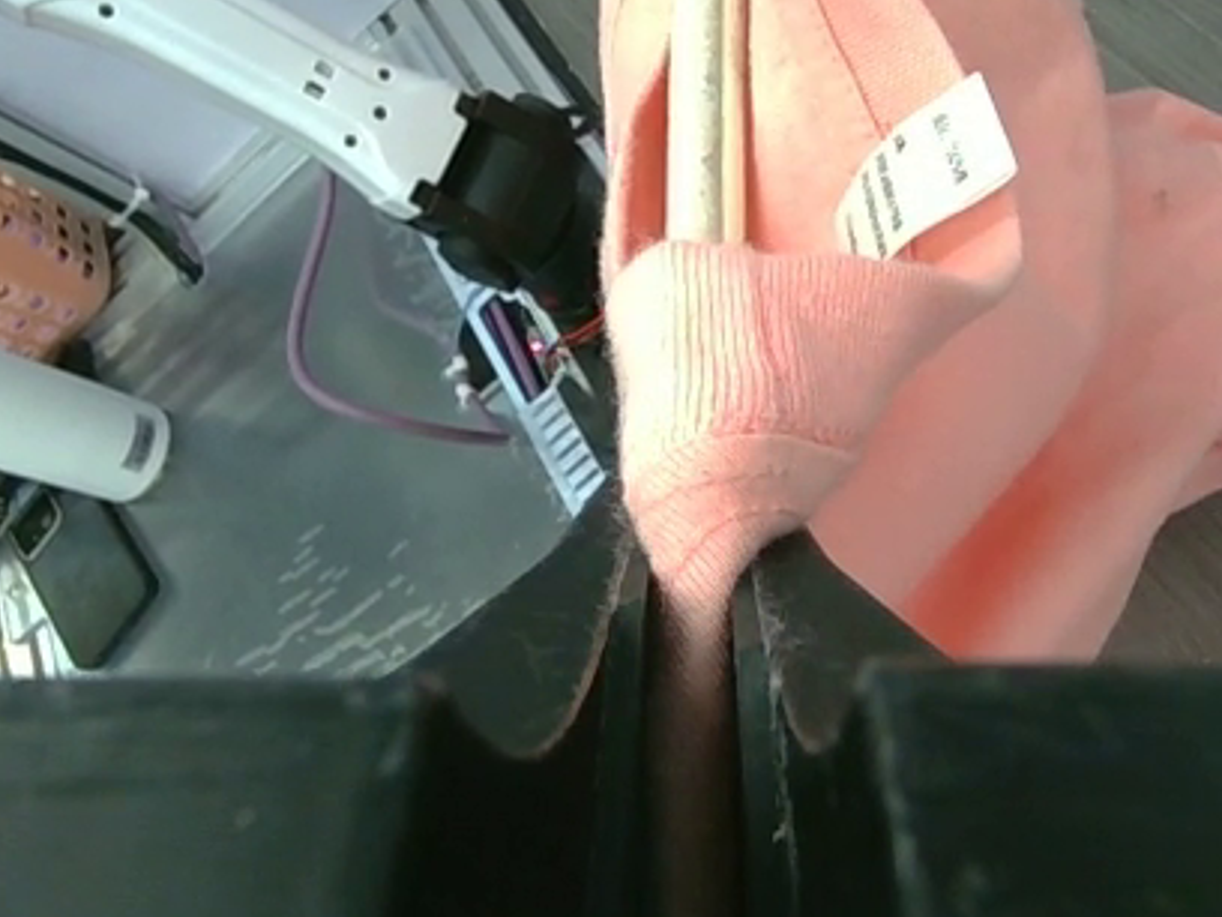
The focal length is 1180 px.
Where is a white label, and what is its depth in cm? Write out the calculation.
Position in the image: (947, 154)
Opposite edges: (893, 131), (951, 218)
Size in the image = sqrt((951 - 893)^2 + (218 - 131)^2) = 105 px
Real size ≈ 1.5 cm
Depth = focal length * real size / size in the image = 1180 * 1.5 / 105 = 16.9 cm
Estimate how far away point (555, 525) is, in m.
0.632
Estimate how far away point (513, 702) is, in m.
0.075
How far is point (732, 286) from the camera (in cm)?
11.7
